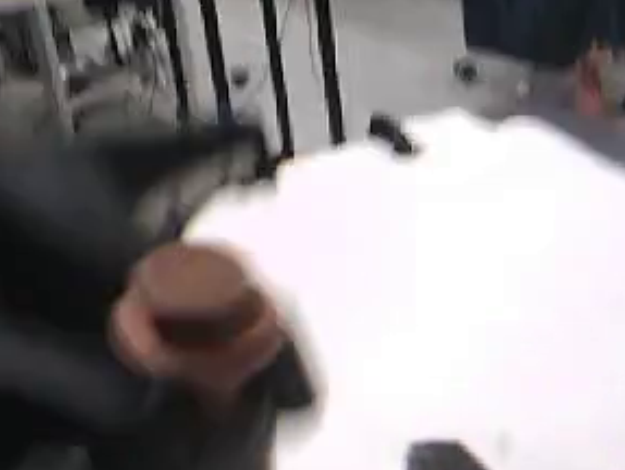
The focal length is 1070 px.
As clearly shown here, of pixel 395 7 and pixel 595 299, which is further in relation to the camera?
pixel 395 7

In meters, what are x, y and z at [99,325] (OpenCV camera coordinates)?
(-0.037, 0.016, 0.183)

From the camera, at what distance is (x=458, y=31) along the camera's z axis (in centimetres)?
400.6

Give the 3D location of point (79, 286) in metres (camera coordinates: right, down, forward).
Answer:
(-0.040, 0.009, 0.182)

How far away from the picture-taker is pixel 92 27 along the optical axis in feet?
11.751

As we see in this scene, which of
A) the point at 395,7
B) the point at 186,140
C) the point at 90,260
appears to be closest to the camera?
the point at 90,260

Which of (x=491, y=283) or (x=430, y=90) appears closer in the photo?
(x=491, y=283)

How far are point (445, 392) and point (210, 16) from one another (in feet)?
5.542

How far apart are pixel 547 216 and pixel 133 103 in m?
2.922

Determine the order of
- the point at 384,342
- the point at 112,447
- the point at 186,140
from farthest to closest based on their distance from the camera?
the point at 384,342, the point at 186,140, the point at 112,447

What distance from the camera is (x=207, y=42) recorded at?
2158mm

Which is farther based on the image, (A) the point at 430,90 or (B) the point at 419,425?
(A) the point at 430,90

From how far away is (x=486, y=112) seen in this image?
3.010 feet

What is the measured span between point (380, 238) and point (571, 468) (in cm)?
26.1

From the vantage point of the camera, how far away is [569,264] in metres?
0.653

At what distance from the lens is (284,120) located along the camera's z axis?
111.80 inches

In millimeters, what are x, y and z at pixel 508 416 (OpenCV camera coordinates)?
(94, 87, 522)

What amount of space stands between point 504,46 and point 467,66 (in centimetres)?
50.3

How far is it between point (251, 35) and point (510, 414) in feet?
9.902

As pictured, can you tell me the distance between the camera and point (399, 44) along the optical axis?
12.934 feet

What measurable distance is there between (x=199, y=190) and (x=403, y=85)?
3309 millimetres

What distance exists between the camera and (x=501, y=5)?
3.043 metres

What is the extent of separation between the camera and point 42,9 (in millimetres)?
3392
